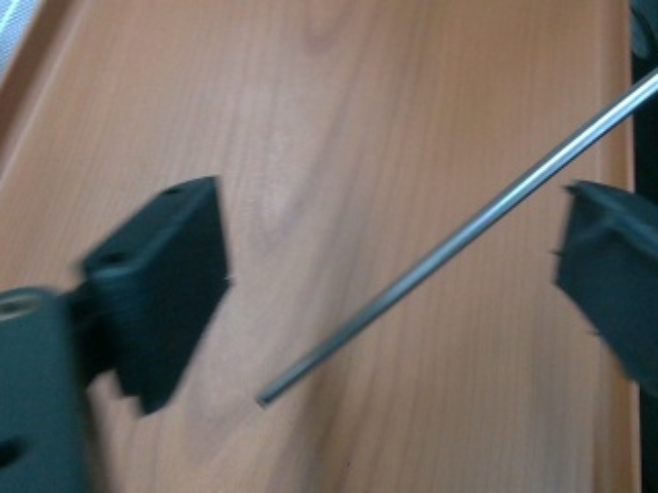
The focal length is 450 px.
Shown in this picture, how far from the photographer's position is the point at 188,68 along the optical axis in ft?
0.680

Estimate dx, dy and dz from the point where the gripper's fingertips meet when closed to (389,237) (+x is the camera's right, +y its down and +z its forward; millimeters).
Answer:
(12, 1, 73)

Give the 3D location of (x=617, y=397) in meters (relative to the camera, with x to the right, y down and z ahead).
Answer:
(0.106, 0.056, 0.155)

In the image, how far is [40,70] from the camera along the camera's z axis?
206 mm

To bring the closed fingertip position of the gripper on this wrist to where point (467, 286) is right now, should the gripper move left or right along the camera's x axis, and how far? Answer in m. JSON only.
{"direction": "right", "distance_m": 0.042}

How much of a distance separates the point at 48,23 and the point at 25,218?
9.2cm

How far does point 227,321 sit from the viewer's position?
0.566ft

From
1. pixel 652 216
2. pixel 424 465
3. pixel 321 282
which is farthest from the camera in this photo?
pixel 321 282

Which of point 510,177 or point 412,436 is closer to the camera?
point 412,436

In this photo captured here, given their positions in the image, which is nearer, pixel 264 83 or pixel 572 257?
pixel 572 257

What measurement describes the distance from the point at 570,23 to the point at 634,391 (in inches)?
6.77

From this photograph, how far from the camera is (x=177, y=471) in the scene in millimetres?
158

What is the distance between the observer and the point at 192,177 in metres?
0.191

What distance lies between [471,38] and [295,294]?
0.148 metres

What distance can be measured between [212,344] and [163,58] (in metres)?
0.132

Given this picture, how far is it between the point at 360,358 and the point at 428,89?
123 mm

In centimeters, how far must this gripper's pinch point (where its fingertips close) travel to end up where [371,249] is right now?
7.2

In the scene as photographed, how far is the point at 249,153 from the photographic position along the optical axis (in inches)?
7.63

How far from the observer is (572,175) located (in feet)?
0.609

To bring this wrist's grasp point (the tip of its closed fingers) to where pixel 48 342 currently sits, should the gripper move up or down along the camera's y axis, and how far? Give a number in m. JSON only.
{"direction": "down", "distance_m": 0.017}

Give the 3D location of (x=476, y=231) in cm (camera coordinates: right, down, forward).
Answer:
(6.1, -0.6, 17.9)

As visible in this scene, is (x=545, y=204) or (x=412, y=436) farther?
(x=545, y=204)

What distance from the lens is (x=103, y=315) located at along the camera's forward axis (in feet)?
0.236

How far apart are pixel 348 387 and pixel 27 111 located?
17.8 centimetres

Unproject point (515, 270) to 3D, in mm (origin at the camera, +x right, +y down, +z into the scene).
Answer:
(75, 10, 174)

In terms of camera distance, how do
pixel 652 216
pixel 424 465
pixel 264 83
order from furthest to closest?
1. pixel 264 83
2. pixel 424 465
3. pixel 652 216

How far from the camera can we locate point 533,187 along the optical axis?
183mm
